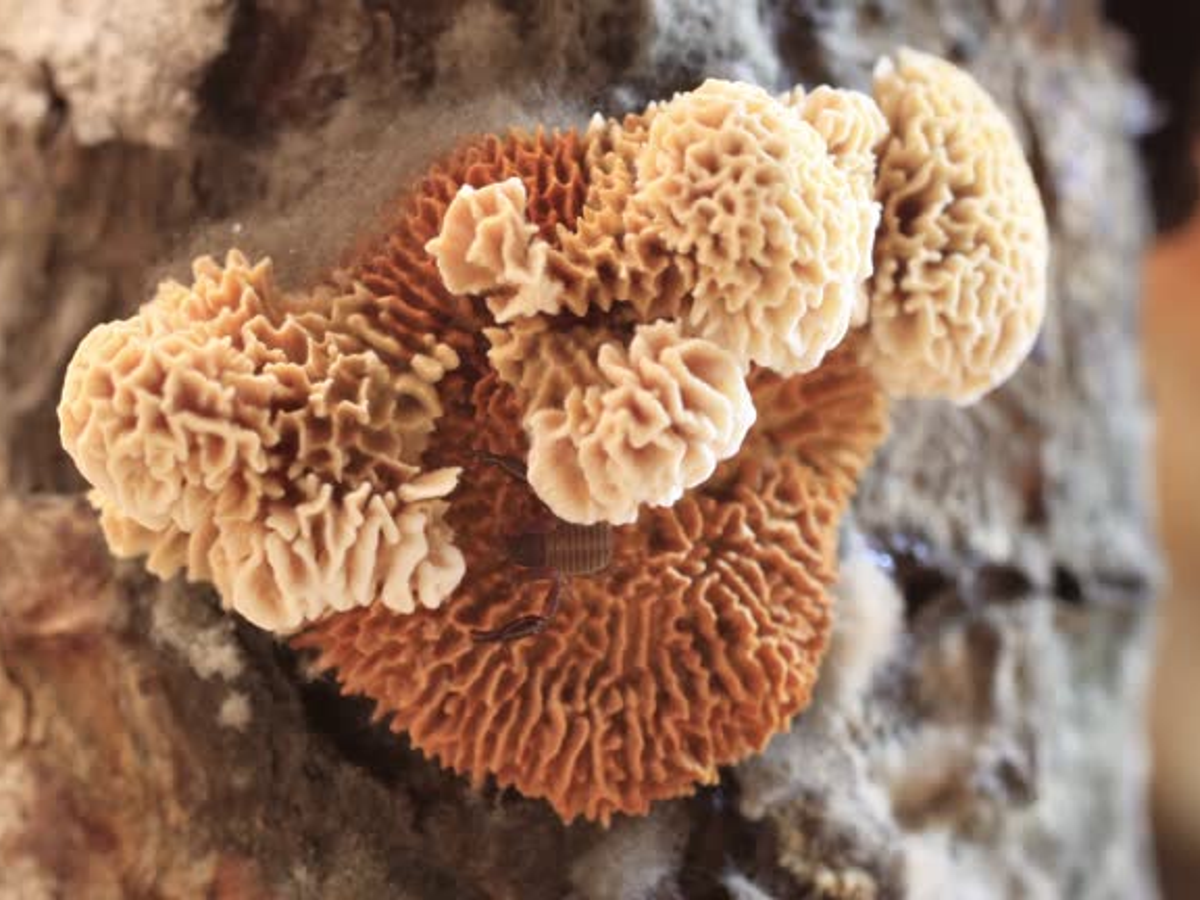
the pale wavy fungus lobe at 671,278 width (real) - 0.4 inches
the fungus attached to bark at 603,405 estimated length - 1.1 inches
camera range to the pale wavy fungus lobe at 671,278 - 2.5 inches
